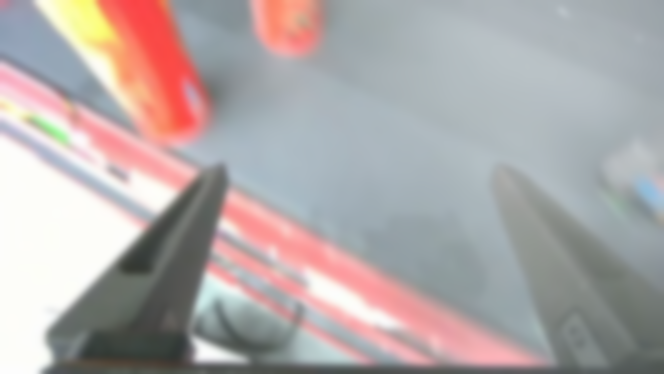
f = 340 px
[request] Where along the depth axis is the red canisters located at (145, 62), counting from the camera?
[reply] The depth is 22.0 cm.
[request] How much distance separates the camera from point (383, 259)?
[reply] 25.8 cm.
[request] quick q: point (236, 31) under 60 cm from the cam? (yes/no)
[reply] yes
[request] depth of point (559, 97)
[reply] About 34.2 cm from the camera.
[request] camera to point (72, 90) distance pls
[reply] The depth is 30.8 cm.
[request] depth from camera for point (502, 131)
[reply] Around 31.8 cm.
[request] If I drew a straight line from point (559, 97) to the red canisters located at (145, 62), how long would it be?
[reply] I get 36.8 cm.
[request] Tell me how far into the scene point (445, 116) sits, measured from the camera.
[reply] It's roughly 32.0 cm from the lens.
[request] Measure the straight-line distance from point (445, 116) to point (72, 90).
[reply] The distance is about 34.2 cm.
